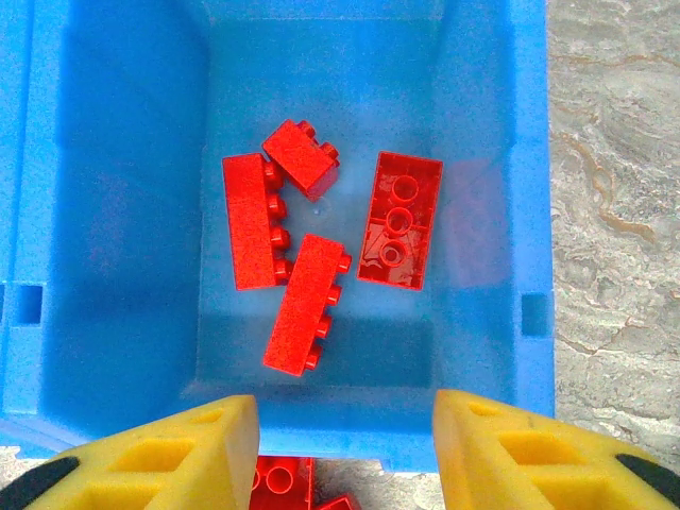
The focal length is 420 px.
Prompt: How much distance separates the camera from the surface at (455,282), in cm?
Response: 17.9 centimeters

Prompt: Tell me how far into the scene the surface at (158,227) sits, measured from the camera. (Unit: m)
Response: 0.181 meters

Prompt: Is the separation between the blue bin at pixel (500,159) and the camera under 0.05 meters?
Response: no

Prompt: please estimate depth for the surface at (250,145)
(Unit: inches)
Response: 9.0 inches

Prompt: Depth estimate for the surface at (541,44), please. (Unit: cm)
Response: 11.8 centimeters

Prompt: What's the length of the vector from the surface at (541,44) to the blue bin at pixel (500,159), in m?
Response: 0.034 meters

